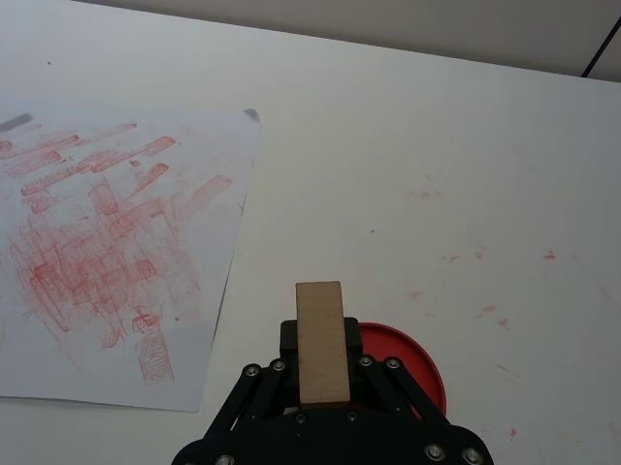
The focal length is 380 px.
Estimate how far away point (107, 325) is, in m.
0.183
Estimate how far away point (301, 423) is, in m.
0.110
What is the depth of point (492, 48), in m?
0.359
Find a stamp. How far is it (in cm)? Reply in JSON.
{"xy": [319, 320], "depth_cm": 14.6}
